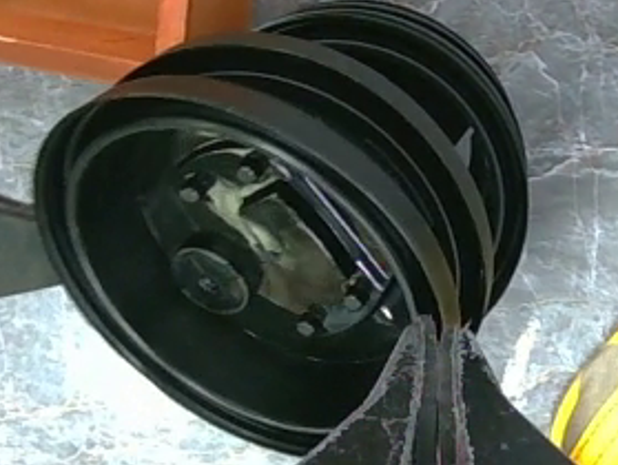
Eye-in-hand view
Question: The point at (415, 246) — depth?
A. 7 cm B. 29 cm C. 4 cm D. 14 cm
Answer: D. 14 cm

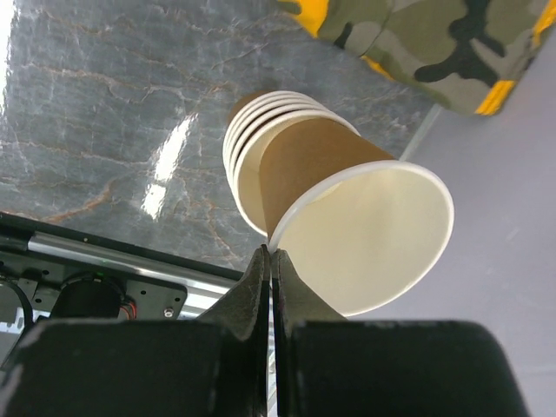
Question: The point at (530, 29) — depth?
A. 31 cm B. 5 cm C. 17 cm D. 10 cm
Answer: A. 31 cm

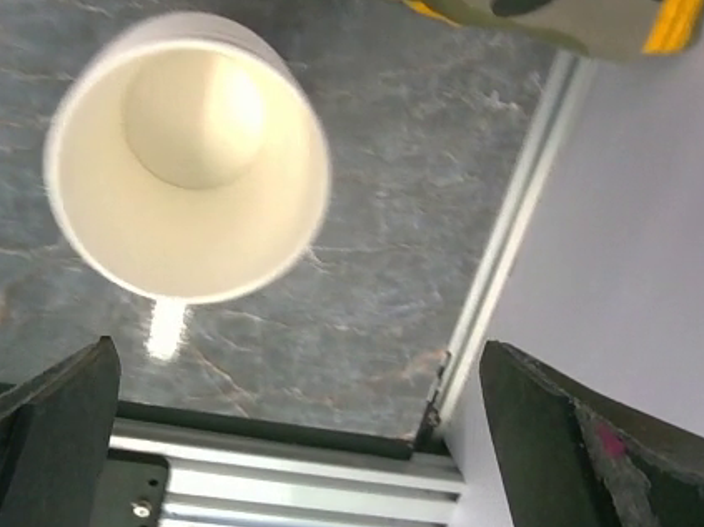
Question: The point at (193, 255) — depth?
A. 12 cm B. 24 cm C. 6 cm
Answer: B. 24 cm

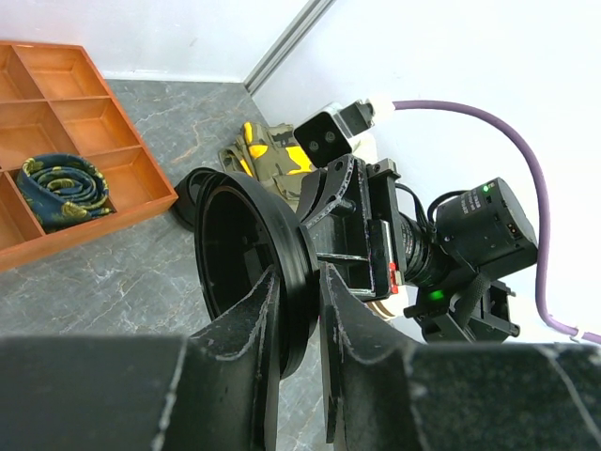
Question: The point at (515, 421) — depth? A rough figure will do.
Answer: 3 cm

